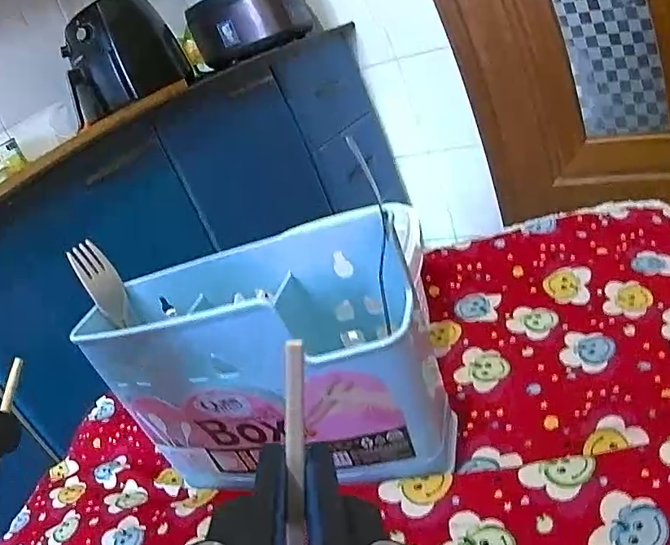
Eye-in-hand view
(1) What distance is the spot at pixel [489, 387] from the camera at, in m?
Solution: About 0.306 meters from the camera.
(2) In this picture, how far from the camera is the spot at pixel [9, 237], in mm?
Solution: 585 millimeters or so.
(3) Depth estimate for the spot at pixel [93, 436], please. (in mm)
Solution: Approximately 419 millimeters.
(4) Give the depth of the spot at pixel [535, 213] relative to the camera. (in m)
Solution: Maybe 1.367 meters.
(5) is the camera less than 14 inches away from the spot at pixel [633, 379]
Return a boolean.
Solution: true
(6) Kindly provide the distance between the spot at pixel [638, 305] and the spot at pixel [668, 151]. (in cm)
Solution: 108.0 centimeters or so.
